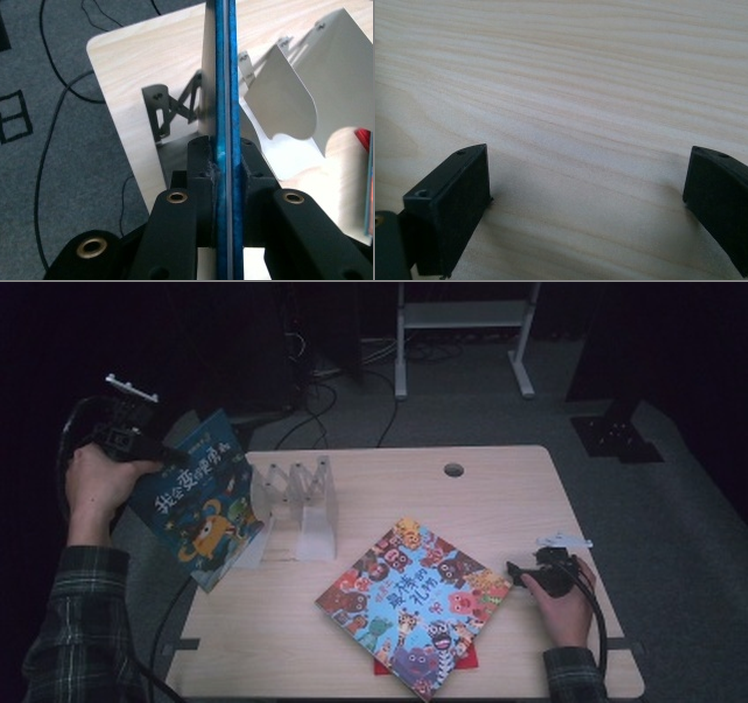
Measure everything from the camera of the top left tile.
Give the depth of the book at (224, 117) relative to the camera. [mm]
87
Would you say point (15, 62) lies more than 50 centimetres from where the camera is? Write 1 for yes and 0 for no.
1
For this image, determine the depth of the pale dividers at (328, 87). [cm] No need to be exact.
32
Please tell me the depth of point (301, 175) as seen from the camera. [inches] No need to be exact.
15
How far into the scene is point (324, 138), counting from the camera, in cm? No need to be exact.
36
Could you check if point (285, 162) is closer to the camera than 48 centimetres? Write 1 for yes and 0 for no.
1
